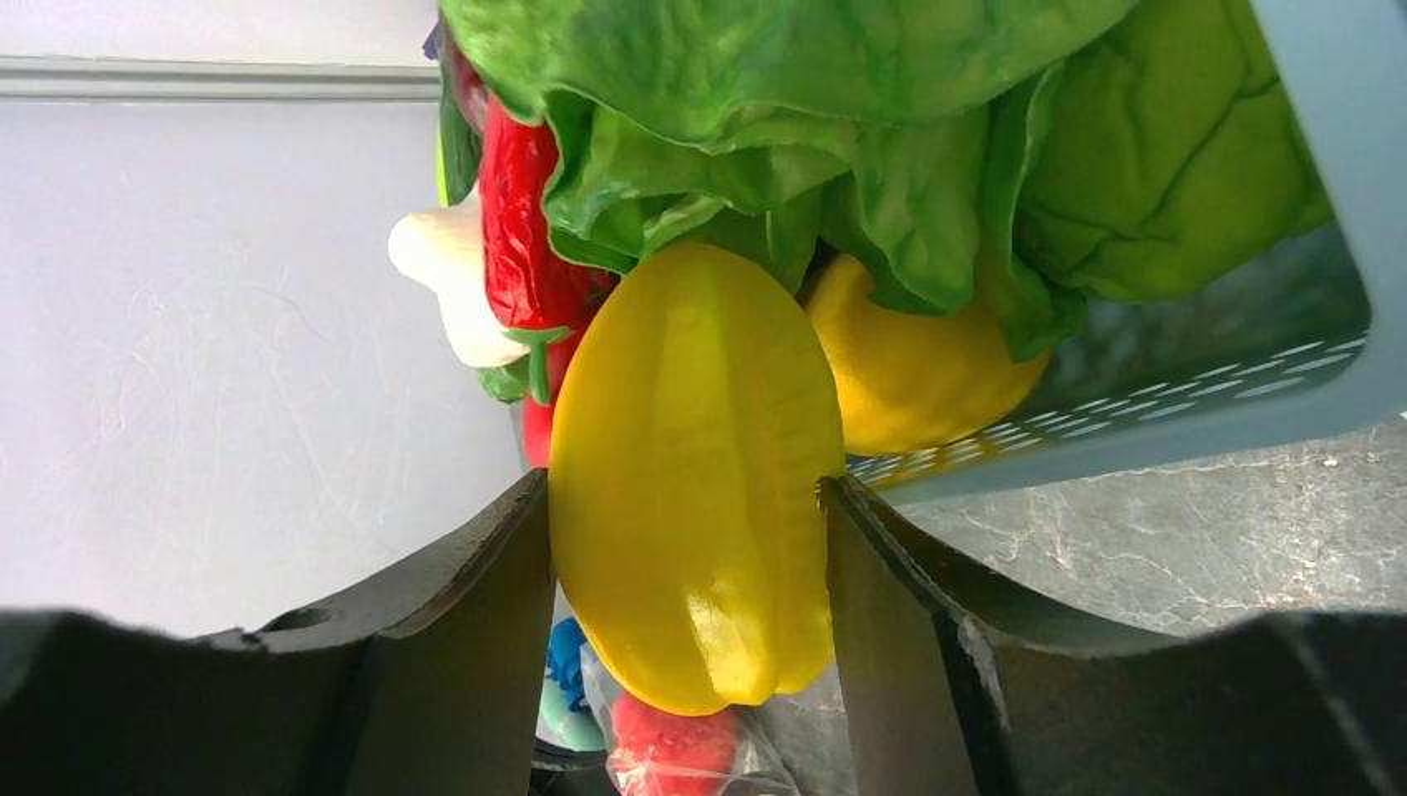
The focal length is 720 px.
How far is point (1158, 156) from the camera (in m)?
0.11
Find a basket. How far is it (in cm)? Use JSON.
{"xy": [1301, 310], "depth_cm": 15.1}
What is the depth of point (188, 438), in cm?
70.5
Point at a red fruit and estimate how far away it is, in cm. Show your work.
Pixel: (671, 755)
Edge pixels: (615, 743), (736, 752)
Apparent size = sqrt((736 - 615)^2 + (752 - 743)^2) = 121 px
True size: about 7.0 cm
Distance = focal length * true size / apparent size = 720 * 7.0 / 121 = 41.7 cm
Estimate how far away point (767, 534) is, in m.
0.12
